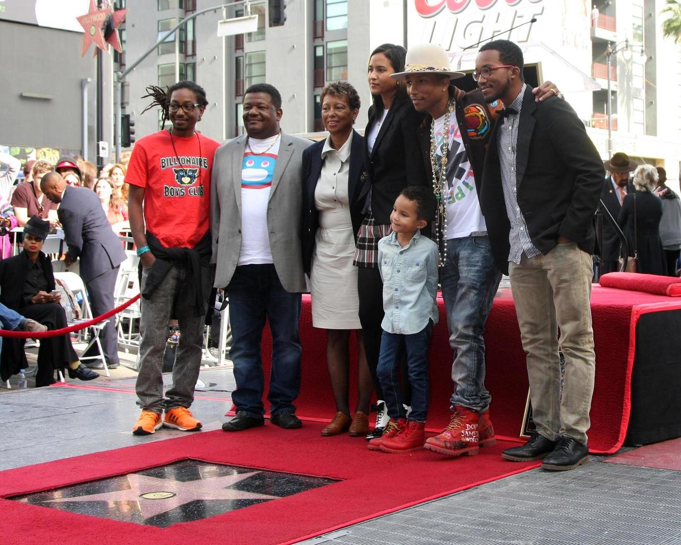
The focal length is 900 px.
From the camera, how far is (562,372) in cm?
468

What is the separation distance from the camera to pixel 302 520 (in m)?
3.36

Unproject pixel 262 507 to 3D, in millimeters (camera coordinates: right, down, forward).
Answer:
(-309, 933, 3580)

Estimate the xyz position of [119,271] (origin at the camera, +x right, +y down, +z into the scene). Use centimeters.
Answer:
(-236, -1, 965)

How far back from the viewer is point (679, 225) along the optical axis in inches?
456

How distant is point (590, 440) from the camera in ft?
14.8

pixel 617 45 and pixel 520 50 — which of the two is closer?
pixel 520 50

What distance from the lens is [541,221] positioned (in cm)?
416

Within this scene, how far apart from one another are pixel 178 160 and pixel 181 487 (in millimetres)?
2125

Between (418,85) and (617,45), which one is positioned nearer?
(418,85)

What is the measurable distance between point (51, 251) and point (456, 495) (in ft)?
20.8

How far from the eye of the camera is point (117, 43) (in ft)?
59.8

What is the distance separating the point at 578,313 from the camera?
13.5 feet

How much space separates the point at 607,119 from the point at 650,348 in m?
35.1

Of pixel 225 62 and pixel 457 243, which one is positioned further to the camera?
pixel 225 62

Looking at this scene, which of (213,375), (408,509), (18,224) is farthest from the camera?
(18,224)

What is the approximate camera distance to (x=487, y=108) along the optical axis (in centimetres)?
443

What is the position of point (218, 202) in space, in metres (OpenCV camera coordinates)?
(-0.72, -0.41, 5.34)

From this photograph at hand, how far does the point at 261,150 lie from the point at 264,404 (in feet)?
5.45

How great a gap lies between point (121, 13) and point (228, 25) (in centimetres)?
378

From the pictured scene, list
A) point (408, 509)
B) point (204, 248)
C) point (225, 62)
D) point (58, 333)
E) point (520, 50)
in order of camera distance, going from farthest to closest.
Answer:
1. point (225, 62)
2. point (58, 333)
3. point (204, 248)
4. point (520, 50)
5. point (408, 509)

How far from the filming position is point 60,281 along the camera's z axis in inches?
337

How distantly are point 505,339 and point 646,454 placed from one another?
0.95m
